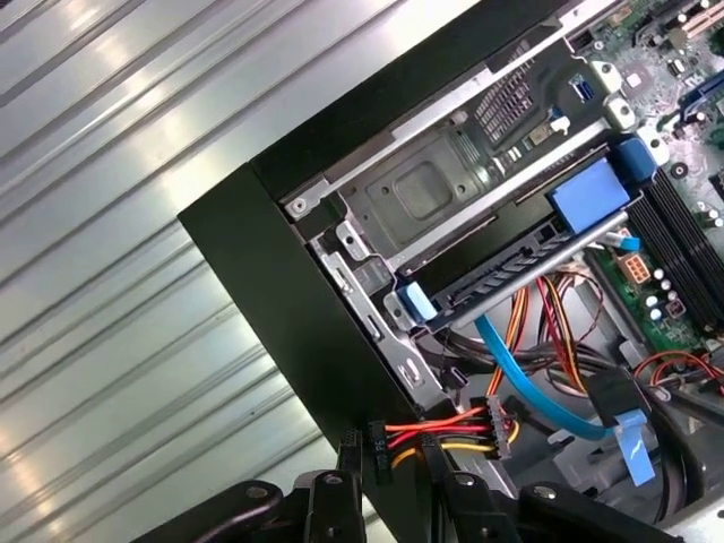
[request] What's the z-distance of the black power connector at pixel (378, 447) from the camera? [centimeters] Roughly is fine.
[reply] 16
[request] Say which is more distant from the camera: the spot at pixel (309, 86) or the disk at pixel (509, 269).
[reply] spot at pixel (309, 86)
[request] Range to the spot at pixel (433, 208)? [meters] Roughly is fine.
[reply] 0.34
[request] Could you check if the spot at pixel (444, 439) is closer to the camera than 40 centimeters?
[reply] Yes.
